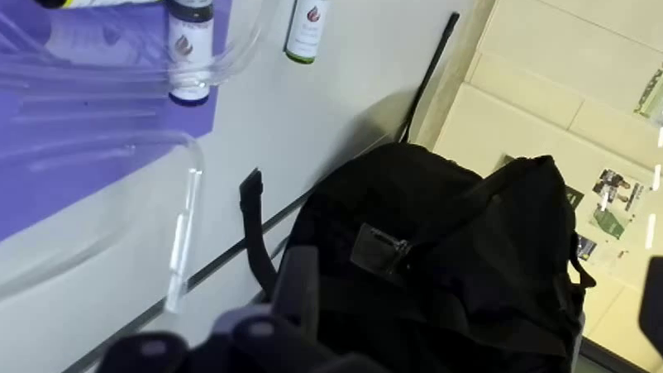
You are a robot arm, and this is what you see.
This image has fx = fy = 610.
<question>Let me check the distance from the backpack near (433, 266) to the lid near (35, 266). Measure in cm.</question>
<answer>39.4 cm</answer>
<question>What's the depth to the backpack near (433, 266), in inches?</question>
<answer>25.0 in</answer>
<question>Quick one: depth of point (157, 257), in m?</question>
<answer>0.476 m</answer>
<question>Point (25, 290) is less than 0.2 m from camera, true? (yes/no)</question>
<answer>no</answer>
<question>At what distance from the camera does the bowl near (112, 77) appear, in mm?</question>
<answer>331 mm</answer>
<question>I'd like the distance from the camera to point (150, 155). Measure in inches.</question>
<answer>15.7 in</answer>
